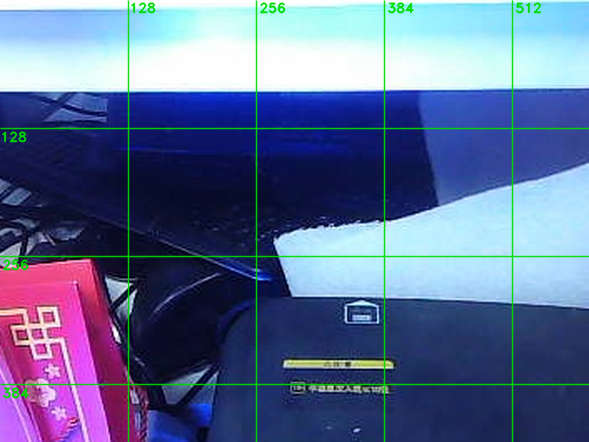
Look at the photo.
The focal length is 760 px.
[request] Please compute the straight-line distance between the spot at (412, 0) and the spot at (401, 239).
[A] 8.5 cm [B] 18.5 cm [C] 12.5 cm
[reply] B
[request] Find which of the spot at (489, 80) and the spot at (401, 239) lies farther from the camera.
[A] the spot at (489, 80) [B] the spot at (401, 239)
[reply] B
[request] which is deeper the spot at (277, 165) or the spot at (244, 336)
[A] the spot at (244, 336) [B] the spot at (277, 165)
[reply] B
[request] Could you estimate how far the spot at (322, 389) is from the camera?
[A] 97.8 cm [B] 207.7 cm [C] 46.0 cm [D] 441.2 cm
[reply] C
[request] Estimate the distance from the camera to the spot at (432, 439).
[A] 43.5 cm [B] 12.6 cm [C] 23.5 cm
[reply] A
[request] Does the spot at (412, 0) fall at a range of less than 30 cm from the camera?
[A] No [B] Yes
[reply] A
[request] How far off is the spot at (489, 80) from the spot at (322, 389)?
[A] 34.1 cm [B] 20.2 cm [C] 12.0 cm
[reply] B
